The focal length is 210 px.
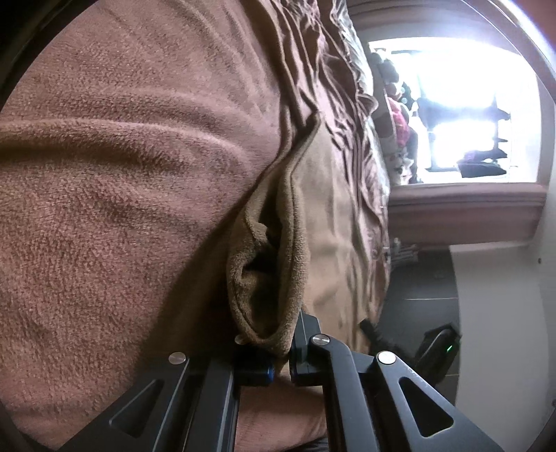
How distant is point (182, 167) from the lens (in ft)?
0.301

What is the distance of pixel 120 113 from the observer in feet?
0.196

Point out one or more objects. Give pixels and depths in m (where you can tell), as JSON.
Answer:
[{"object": "brown towel", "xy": [139, 195], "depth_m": 0.072}, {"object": "crumpled pinkish bedsheet", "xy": [313, 63], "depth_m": 0.327}, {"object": "bright window", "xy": [462, 108]}]

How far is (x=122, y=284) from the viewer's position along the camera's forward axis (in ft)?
0.213

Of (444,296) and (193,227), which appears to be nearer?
(193,227)

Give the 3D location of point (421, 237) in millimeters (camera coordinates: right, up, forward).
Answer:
(1380, 26, 1733)

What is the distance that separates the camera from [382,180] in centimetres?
115.8

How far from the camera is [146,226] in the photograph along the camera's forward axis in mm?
76

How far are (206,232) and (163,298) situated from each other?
0.041m

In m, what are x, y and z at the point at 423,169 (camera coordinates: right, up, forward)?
(1.631, 0.802, 1.909)

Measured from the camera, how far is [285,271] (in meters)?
0.096

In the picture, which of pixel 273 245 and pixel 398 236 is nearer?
pixel 273 245

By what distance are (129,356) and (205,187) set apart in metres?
0.090

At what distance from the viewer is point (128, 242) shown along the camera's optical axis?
69 millimetres

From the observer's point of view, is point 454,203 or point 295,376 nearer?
point 295,376

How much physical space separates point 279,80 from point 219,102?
12.2 cm

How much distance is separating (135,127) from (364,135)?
654mm

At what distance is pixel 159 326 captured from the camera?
7.7 cm
